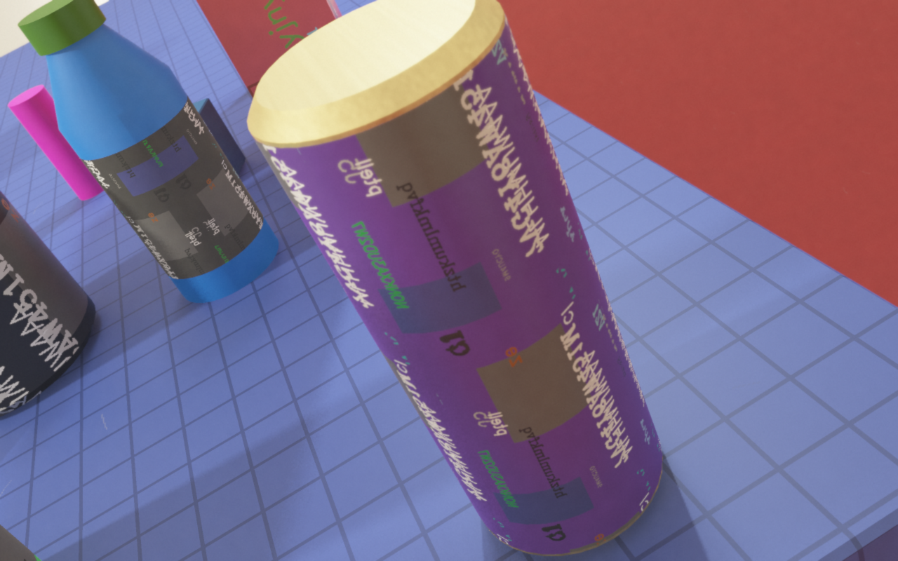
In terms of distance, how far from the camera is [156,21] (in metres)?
0.90

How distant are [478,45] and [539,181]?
0.03 m

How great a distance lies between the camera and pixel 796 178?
5.066 feet

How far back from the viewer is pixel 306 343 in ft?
1.09

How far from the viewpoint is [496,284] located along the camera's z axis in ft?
0.53

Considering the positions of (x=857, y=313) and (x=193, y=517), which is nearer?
(x=857, y=313)

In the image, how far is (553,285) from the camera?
0.17 meters

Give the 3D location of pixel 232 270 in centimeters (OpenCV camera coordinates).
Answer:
(-9.7, -0.5, 38.0)

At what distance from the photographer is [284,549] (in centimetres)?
25.4

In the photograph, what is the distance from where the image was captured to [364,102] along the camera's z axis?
140 millimetres

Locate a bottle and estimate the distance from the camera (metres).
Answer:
(151,152), 0.344 metres

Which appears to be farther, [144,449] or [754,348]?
[144,449]

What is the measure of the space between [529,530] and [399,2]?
0.13m

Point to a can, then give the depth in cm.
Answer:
[466,261], 15.7 cm

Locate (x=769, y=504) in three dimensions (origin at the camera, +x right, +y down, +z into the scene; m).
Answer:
(0.078, 0.054, 0.205)

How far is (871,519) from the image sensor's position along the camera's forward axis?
193 millimetres

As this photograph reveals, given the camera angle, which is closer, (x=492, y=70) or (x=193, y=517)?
(x=492, y=70)

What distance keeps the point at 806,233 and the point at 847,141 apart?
27.0cm

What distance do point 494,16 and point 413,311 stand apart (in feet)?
0.19
